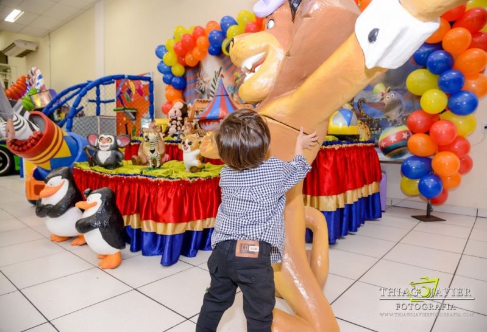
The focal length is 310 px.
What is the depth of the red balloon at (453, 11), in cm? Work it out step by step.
Endpoints: (441, 17), (465, 6)
Physical size ≈ 25.2 cm
Size in pixels = √((465 - 441)² + (17 - 6)²) = 26 px
Depth = focal length × physical size / size in pixels = 310 × 25.2 / 26 = 300.5 cm
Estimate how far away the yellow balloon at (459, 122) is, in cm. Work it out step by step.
Endpoints: (440, 118), (476, 123)
Physical size ≈ 36.5 cm
Size in pixels = √((476 - 440)² + (123 - 118)²) = 36 px
Depth = focal length × physical size / size in pixels = 310 × 36.5 / 36 = 314.3 cm
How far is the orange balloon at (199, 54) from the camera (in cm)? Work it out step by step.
Endpoints: (192, 50), (205, 57)
Physical size ≈ 22.0 cm
Size in pixels = √((205 - 192)² + (57 - 50)²) = 15 px
Depth = focal length × physical size / size in pixels = 310 × 22.0 / 15 = 454.7 cm
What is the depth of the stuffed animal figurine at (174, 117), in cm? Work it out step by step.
Endpoints: (181, 101), (172, 137)
Physical size ≈ 40.1 cm
Size in pixels = √((181 - 172)² + (137 - 101)²) = 37 px
Depth = focal length × physical size / size in pixels = 310 × 40.1 / 37 = 336.0 cm
